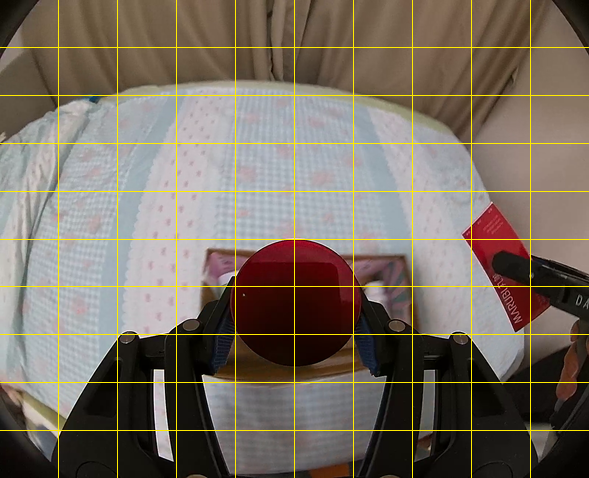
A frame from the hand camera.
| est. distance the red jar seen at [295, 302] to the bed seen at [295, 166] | 48.3 cm |
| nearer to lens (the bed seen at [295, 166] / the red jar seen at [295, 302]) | the red jar |
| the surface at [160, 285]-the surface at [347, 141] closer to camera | the surface at [160, 285] |
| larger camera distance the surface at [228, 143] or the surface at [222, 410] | the surface at [228, 143] |
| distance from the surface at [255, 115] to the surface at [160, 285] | 51.3 cm |
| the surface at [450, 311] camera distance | 43.7 cm |
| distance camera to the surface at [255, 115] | 59.5 cm |
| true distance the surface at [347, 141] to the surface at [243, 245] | 41.7 cm |
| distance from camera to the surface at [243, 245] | 42.9 cm |
